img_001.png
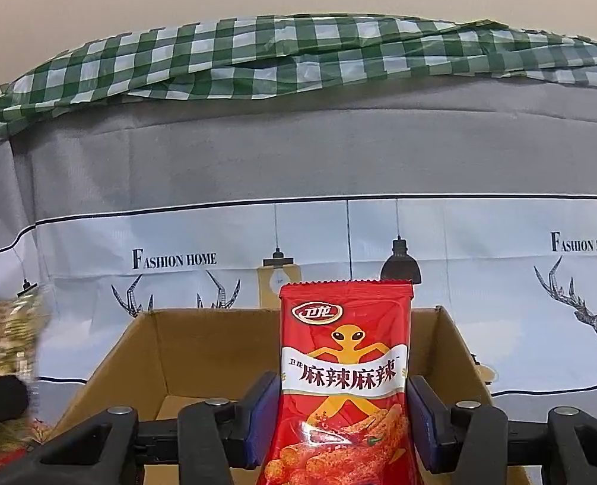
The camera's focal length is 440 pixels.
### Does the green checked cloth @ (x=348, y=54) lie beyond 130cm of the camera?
No.

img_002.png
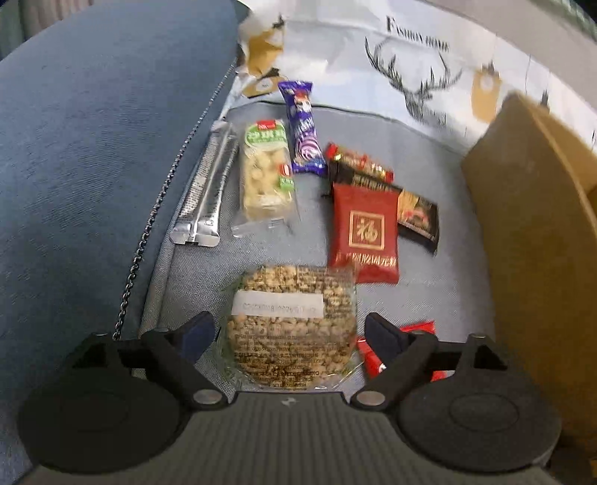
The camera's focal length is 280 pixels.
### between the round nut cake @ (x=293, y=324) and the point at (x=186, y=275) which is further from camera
The point at (x=186, y=275).

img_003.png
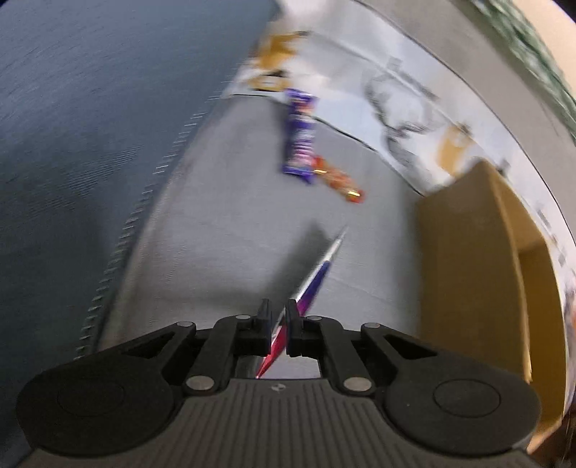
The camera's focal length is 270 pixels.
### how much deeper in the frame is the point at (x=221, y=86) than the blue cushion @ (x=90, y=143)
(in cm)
16.8cm.

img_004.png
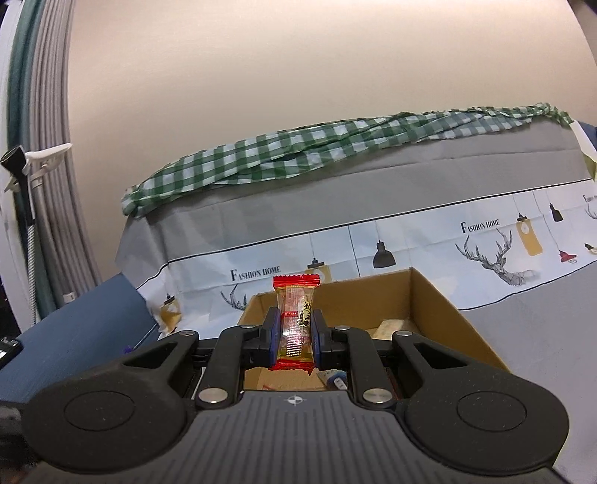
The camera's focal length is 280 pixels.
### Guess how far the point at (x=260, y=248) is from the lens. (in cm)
70.3cm.

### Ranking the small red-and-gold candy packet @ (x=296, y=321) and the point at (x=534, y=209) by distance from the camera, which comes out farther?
The point at (x=534, y=209).

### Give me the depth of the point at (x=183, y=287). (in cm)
70.0cm.

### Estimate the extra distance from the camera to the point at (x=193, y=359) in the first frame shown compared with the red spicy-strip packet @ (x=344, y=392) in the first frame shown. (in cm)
27.6cm.

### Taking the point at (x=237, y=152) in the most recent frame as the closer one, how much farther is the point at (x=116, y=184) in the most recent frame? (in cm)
17.1cm.

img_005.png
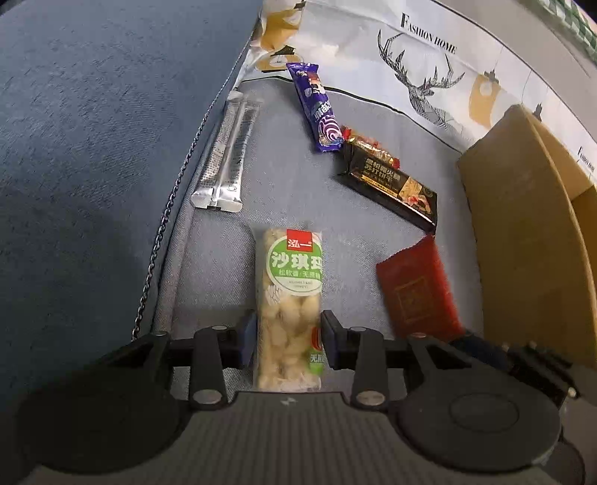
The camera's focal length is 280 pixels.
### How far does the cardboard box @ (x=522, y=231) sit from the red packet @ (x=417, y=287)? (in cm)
14.8cm.

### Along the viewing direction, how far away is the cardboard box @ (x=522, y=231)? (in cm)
20.2cm.

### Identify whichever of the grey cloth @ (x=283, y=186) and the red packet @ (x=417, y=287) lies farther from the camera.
The grey cloth.

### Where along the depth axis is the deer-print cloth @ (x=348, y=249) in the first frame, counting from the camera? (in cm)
60.5cm.

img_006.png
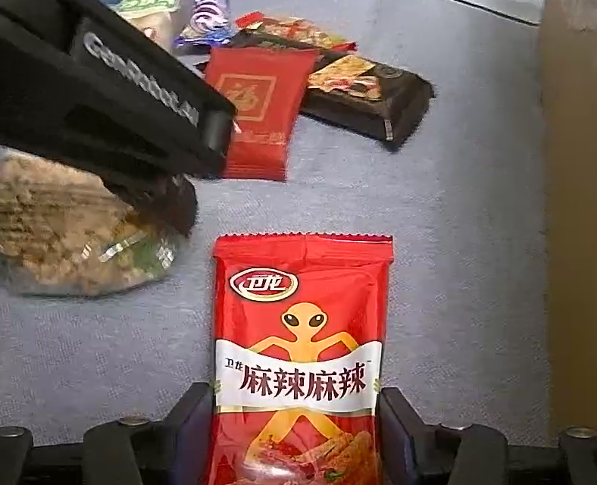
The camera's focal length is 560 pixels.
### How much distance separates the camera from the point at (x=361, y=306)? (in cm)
16.1cm.

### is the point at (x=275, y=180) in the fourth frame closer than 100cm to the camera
Yes.

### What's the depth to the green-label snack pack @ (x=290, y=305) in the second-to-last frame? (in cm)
16.0cm.

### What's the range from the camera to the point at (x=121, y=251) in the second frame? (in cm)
13.7cm.

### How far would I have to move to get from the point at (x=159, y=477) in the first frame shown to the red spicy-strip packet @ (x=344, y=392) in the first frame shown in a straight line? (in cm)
26.4cm.

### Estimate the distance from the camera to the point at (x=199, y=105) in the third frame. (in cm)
19.2cm.

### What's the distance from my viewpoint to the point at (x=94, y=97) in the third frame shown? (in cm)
6.9cm.

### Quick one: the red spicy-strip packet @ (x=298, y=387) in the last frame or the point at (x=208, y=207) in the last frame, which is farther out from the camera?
The point at (x=208, y=207) in the last frame.

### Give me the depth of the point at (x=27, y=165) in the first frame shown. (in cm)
61.5cm.

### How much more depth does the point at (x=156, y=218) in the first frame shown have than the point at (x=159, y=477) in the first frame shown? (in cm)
31.0cm.

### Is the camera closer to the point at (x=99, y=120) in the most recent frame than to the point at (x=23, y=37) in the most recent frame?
No.

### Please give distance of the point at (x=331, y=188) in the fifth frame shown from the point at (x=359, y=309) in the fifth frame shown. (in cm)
10.9cm.

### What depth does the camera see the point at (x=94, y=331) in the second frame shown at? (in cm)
11.1cm.

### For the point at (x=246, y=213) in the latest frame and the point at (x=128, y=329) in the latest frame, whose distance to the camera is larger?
The point at (x=246, y=213) in the latest frame.

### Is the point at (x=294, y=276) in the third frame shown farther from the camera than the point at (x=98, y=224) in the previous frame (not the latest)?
Yes.

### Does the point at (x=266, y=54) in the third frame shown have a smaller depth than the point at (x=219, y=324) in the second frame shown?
No.

